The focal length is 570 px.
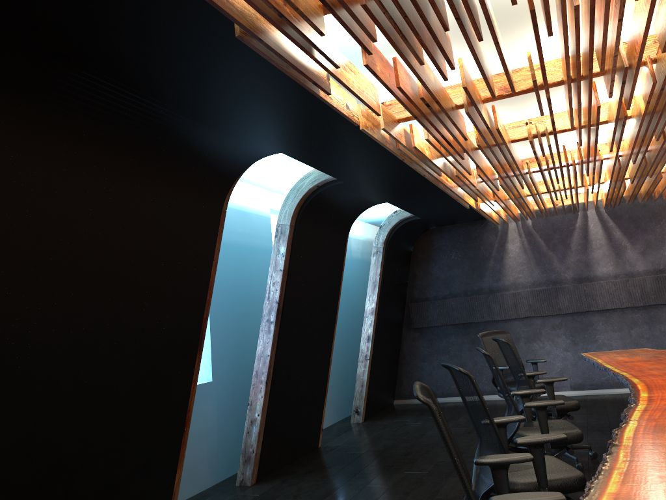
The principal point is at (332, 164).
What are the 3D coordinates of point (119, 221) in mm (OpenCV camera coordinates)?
(-1514, 406, 4043)

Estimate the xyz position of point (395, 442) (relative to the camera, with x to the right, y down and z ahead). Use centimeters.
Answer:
(80, 354, 726)

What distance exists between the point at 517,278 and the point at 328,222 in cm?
450

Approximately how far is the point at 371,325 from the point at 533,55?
5665 millimetres

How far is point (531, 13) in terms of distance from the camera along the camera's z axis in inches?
111

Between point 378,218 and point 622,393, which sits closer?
point 622,393

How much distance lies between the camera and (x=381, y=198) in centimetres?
745

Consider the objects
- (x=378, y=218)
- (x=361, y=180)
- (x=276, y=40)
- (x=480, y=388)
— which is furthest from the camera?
(x=378, y=218)

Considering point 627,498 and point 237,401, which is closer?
point 627,498

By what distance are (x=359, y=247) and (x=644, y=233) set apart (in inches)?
205

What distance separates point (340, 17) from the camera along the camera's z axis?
105 inches

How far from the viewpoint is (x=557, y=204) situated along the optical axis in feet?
32.8

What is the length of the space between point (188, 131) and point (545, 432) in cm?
348

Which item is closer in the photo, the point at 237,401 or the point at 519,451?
the point at 519,451

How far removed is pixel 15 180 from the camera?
3.30 m

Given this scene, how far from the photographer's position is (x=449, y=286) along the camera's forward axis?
1043 cm

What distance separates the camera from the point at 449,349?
10.2 m

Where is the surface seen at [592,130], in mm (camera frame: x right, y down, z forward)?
(2411, -313, 5292)

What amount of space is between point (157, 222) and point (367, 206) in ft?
12.3

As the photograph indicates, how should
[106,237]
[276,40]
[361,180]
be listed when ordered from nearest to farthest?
[276,40] < [106,237] < [361,180]

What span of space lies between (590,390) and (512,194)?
12.7 feet

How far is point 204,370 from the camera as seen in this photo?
6537 mm

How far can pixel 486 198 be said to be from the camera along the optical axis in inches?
296
